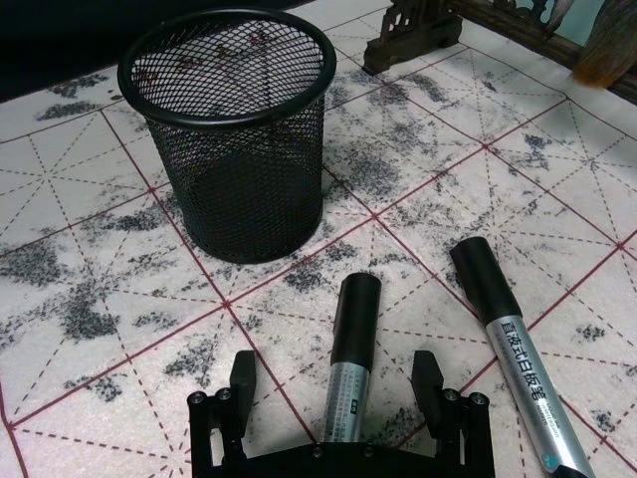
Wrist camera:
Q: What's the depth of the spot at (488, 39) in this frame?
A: 363 mm.
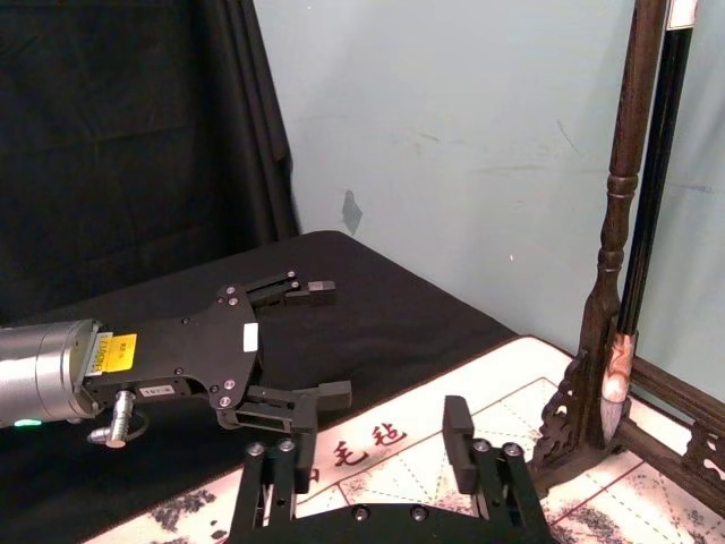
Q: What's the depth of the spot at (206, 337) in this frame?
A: 268 mm.
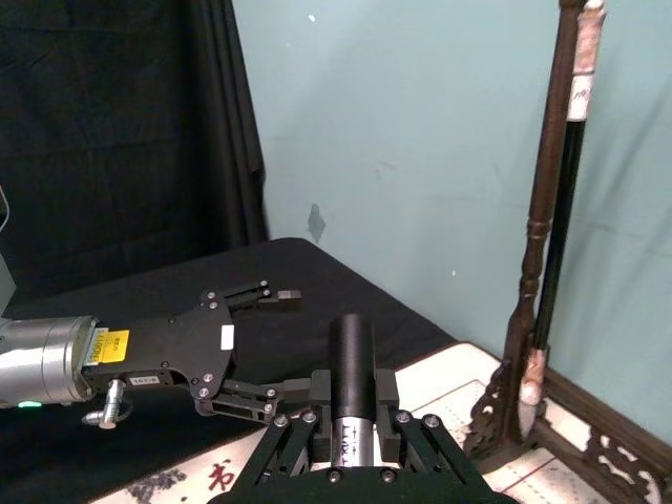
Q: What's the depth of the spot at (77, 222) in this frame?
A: 774 mm.
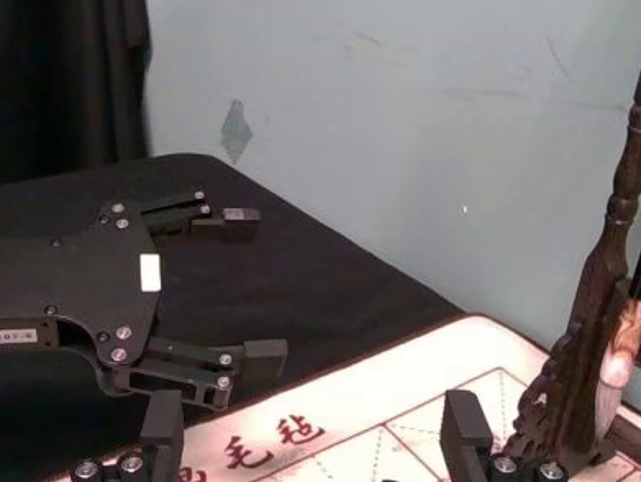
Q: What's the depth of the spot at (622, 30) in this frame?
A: 374 mm.
